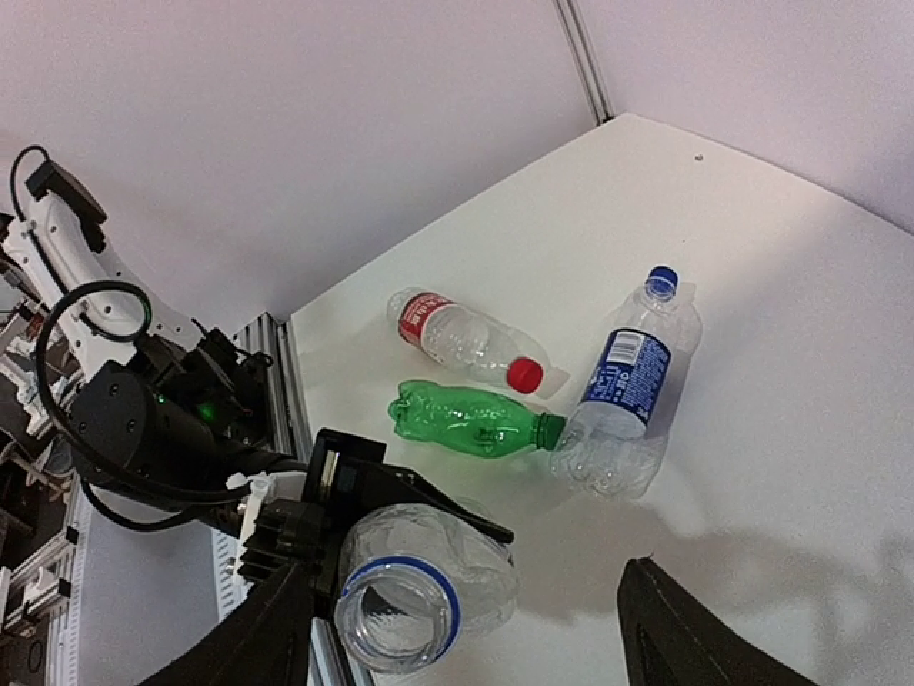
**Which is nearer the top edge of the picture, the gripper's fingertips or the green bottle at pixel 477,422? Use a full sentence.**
The green bottle at pixel 477,422 is nearer the top of the picture than the gripper's fingertips.

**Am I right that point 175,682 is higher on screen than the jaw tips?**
No.

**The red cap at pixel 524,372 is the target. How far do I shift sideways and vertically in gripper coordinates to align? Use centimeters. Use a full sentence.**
The alignment correction needed for the red cap at pixel 524,372 in the tool frame is 5.9 centimeters right and 12.1 centimeters down.

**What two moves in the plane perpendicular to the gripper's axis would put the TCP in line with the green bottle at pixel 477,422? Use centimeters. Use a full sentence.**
In the end effector's frame, pointing the fingers straight at the green bottle at pixel 477,422 calls for a shift of 1.6 centimeters right and 15.2 centimeters down.

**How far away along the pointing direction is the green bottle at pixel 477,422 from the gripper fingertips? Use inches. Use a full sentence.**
The fingertips would come level with the green bottle at pixel 477,422 after a forward move of 11.4 inches.

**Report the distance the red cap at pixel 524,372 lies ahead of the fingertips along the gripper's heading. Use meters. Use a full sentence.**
Along the tool axis, the red cap at pixel 524,372 sits beyond the tool tip by 0.322 meters.

